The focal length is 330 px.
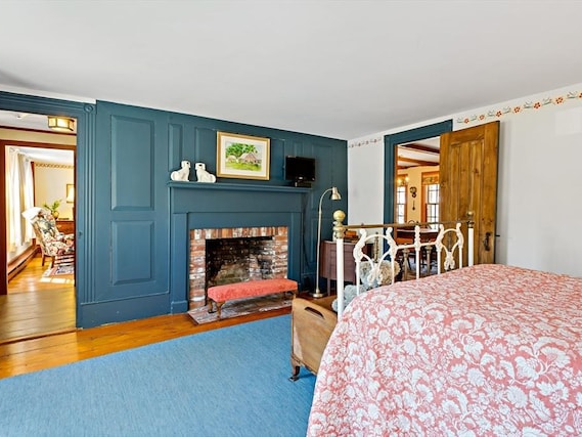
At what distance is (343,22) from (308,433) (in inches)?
83.4

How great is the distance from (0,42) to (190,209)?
2.05 m

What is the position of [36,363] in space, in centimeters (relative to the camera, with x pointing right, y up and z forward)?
(-195, -111, 253)

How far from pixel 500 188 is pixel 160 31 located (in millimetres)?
3243

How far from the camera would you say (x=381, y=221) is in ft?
14.8

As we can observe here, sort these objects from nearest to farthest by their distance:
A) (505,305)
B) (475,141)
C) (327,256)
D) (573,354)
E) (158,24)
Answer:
1. (573,354)
2. (505,305)
3. (158,24)
4. (475,141)
5. (327,256)

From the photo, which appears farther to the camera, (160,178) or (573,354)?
(160,178)

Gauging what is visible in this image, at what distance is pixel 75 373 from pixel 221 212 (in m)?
2.12

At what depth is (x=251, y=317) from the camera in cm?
355

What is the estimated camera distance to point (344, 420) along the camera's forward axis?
61.3 inches

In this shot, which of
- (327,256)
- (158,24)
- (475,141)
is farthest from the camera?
(327,256)

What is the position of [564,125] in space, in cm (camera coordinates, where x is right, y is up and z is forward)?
(235, 80, 278)

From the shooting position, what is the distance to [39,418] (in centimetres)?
186

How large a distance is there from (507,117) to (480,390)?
9.68ft

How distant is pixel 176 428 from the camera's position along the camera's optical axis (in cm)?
177

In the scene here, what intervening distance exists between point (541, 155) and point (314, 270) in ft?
9.77

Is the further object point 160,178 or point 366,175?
point 366,175

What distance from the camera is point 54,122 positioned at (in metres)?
3.53

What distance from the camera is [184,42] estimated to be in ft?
6.84

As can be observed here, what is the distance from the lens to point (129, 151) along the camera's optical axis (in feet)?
11.3

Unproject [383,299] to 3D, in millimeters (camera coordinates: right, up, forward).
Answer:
(436, -382, 1541)

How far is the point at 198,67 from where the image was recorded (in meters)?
2.46

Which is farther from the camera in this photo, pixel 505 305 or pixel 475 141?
pixel 475 141
